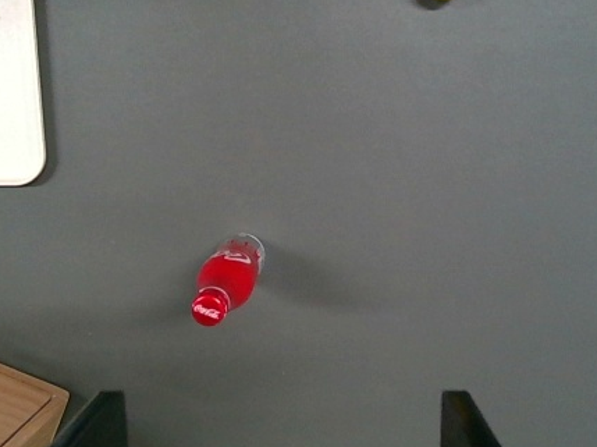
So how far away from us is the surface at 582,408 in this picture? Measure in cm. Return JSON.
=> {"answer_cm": 63.4}
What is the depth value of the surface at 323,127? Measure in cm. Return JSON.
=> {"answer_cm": 58.2}
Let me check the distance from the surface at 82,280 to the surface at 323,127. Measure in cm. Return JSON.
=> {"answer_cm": 32.4}
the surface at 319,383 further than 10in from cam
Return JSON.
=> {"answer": true}
